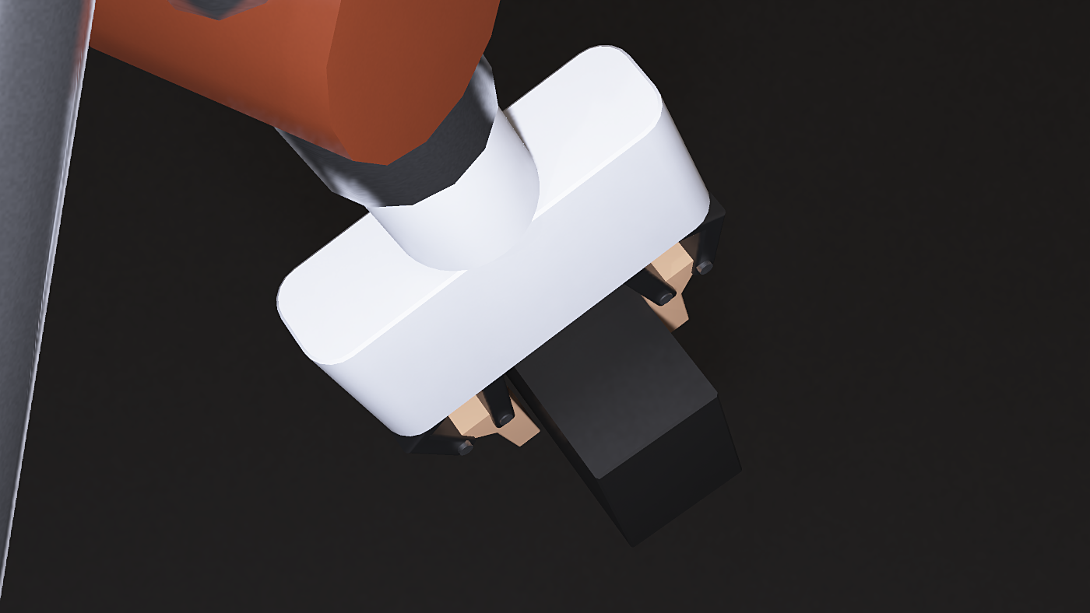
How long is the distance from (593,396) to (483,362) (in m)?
0.052

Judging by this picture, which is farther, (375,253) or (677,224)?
(677,224)

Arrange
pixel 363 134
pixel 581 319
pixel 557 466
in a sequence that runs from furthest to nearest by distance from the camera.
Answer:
pixel 557 466 → pixel 581 319 → pixel 363 134

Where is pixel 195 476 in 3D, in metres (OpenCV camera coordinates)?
(-0.183, 0.089, 1.062)

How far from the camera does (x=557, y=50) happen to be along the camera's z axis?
1.566m

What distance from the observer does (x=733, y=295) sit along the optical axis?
129.3 centimetres

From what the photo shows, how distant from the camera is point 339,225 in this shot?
1299mm

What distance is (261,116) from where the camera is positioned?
40.6cm

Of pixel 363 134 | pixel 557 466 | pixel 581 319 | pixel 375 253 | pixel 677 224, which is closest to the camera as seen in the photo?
pixel 363 134

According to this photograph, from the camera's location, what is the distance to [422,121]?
0.419 metres

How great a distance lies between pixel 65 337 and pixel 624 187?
27.11 inches

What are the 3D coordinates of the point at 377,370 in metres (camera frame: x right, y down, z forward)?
(-0.044, 0.017, 0.530)

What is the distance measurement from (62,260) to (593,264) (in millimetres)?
731

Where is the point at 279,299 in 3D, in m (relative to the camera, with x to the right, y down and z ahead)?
(-0.069, -0.002, 0.528)

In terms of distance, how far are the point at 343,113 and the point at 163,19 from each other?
0.135 feet

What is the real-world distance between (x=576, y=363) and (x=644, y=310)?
0.026m

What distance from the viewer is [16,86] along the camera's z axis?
1.021 ft

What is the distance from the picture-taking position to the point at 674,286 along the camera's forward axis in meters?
0.609

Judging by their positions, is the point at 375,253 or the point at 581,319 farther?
the point at 581,319

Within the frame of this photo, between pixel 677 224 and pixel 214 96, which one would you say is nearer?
pixel 214 96

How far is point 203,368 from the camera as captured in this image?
3.757ft

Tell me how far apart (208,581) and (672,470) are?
437 millimetres

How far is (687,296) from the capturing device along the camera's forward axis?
4.213 feet
